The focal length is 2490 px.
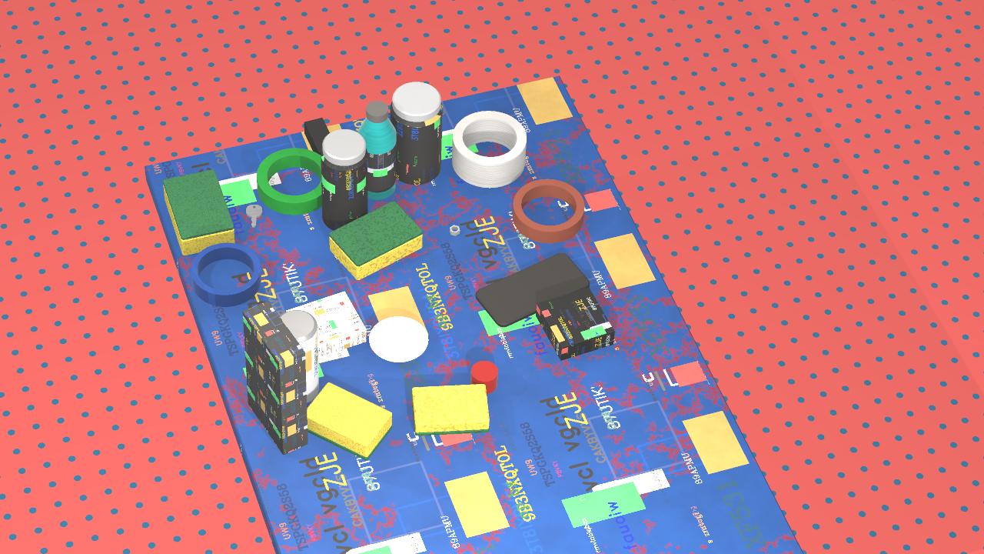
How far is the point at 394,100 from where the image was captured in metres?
3.374

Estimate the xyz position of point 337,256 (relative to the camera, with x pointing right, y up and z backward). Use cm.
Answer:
(-20.8, 2.8, -336.3)

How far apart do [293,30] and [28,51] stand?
0.476m

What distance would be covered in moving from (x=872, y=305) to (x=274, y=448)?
1356 mm

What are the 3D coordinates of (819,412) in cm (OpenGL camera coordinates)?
(52.7, -21.7, -399.5)

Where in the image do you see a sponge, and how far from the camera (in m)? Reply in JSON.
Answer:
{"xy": [376, 240], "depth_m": 3.348}

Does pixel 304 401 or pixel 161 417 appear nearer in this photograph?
pixel 304 401

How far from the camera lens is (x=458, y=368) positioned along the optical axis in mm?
3252

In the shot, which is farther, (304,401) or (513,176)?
(513,176)

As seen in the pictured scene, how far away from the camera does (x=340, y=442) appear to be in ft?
10.335

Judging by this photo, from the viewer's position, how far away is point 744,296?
415.0 cm

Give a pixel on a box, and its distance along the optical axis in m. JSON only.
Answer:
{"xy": [575, 324], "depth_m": 3.273}

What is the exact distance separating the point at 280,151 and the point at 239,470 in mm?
637

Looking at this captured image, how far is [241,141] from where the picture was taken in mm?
4341

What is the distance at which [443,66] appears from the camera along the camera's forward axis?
448.3cm

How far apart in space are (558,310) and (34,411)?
1.053 metres

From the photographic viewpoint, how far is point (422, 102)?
11.068 feet

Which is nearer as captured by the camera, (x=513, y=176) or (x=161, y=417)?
(x=513, y=176)

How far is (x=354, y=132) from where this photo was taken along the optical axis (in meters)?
3.320
